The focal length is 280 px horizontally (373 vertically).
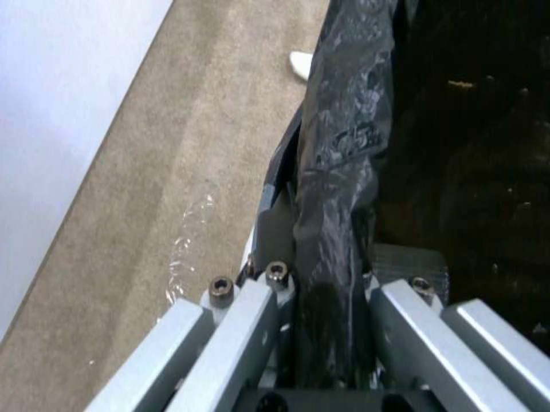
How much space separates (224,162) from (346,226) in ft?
1.76

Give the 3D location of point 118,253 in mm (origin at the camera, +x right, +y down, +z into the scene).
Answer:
(-273, 64, 487)

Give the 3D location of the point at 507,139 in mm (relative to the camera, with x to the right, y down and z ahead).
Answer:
(153, -32, 183)

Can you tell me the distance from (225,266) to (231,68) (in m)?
0.39

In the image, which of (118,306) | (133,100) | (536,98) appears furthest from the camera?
(133,100)

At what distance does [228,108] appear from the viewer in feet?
2.16

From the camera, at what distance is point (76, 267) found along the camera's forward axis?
1.527 feet

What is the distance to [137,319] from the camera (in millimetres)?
457

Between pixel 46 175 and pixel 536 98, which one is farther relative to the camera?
pixel 46 175

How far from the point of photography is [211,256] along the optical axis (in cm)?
52.3

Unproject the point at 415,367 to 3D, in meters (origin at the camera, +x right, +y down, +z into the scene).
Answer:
(0.035, 0.030, 0.069)

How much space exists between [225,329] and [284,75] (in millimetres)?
726

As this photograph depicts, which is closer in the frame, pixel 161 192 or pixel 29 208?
pixel 29 208

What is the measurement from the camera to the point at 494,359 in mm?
64

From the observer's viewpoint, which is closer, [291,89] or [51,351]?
[51,351]

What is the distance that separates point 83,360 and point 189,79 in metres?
0.48

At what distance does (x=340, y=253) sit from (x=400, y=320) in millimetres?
21

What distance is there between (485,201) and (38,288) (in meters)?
0.59

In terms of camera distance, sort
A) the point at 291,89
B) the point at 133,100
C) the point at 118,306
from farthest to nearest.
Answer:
the point at 291,89
the point at 133,100
the point at 118,306

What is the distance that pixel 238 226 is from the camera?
55.6 cm

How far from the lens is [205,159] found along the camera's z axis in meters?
0.59

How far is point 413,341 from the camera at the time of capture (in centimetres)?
6.9

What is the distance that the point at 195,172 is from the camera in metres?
0.58
